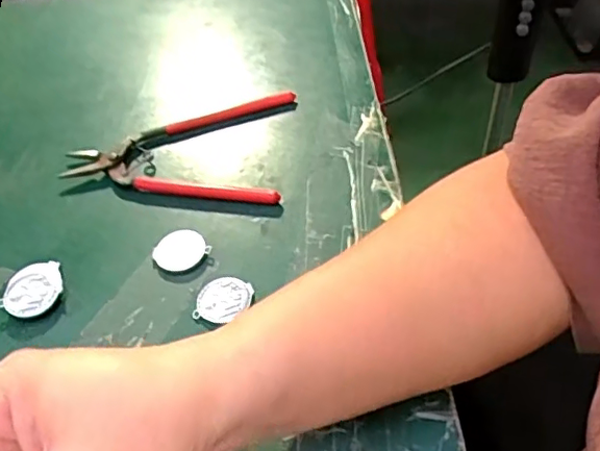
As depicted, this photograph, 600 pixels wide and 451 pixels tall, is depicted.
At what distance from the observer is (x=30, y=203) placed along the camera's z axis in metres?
0.40

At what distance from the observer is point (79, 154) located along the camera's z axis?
424mm

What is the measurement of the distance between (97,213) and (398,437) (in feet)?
0.77

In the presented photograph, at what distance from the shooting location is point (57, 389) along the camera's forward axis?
201 mm

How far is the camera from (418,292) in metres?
0.25

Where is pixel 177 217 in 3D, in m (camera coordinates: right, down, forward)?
(-0.075, -0.005, 0.374)

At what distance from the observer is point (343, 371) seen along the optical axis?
23.7 centimetres

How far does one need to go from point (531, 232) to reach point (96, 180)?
0.28m

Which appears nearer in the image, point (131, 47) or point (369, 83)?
point (369, 83)

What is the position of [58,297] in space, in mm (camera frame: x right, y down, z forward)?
(-135, 40, 339)

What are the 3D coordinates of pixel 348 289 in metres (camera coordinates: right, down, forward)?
(0.020, 0.026, 0.250)

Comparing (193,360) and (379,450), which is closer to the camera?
(193,360)

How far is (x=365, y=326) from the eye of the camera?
0.794 feet

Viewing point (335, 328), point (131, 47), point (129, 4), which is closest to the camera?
point (335, 328)

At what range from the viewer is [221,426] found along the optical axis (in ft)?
0.70

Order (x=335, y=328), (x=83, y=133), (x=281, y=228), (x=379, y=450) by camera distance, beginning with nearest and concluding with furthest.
1. (x=335, y=328)
2. (x=379, y=450)
3. (x=281, y=228)
4. (x=83, y=133)

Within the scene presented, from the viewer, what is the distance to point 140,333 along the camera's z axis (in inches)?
12.78

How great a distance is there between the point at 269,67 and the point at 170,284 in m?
0.22

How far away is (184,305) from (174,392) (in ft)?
0.43

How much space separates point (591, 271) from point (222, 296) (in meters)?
0.18

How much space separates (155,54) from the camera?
51.3cm

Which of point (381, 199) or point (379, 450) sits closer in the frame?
point (379, 450)

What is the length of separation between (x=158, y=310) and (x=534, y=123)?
21.5cm
